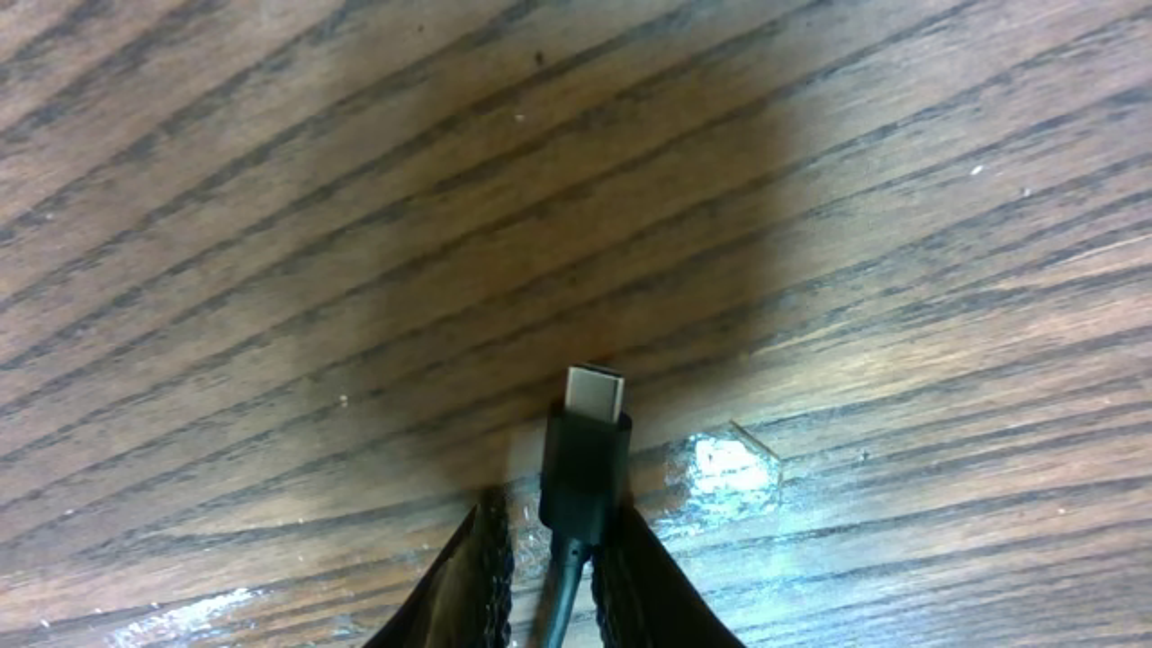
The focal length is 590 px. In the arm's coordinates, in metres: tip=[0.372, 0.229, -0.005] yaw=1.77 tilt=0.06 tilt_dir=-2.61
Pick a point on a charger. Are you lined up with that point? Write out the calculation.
Charger: at (587, 432)
Spot straight below the gripper: (569, 535)
Error right in the picture ≈ 0.002 m
Error up in the picture ≈ 0.022 m
Picture right, in the arm's axes = (cos(yaw), sin(yaw)) = (cos(1.77), sin(1.77)) = (-0.198, 0.980)
Picture up, in the arm's axes = (-sin(yaw), cos(yaw)) = (-0.980, -0.198)
Move = error right × picture right + error up × picture up = 0.002 × (-0.198, 0.980) + 0.022 × (-0.980, -0.198) = (-0.022, -0.002) m
New position = tip + move = (0.372, 0.229) + (-0.022, -0.002) = (0.350, 0.227) m
Length of the move = √((-0.022)² + (-0.002)²) = 0.022 m
Lined up (within 0.02 m)? 0.022 ≥ 0.02, so no
